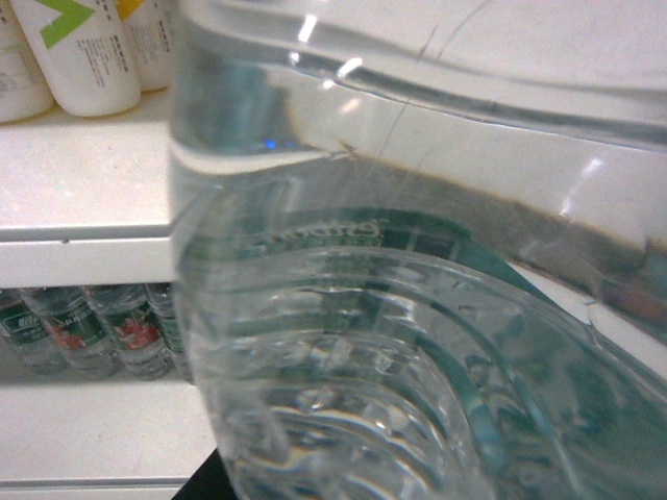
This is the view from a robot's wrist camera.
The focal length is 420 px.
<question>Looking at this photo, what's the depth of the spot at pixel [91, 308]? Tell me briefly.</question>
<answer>Its depth is about 42.4 cm.</answer>
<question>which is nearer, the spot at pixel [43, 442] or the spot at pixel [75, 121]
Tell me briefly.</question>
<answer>The spot at pixel [75, 121] is nearer the lens.</answer>
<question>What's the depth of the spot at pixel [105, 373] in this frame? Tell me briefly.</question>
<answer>That's 50.9 cm.</answer>
